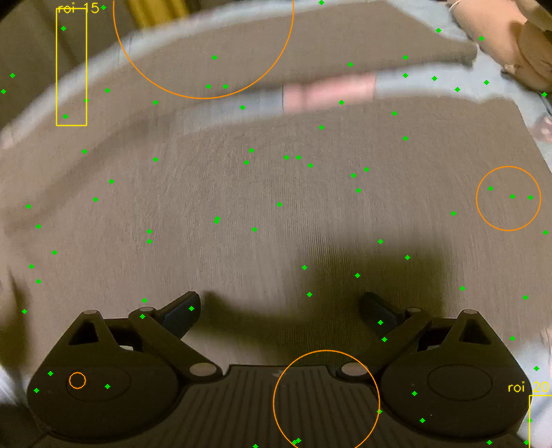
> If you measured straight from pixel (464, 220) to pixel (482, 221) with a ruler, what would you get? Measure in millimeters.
16 millimetres
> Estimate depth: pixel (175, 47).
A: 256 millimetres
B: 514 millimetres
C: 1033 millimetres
A
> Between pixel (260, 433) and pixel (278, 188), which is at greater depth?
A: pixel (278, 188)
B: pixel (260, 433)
A
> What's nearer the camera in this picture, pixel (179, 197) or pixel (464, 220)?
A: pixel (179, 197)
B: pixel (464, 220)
B
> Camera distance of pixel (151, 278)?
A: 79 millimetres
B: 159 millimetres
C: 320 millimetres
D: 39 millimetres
B
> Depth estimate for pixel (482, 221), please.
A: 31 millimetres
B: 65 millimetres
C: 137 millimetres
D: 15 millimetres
C
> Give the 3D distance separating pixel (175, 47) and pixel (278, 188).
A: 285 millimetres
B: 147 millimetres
A
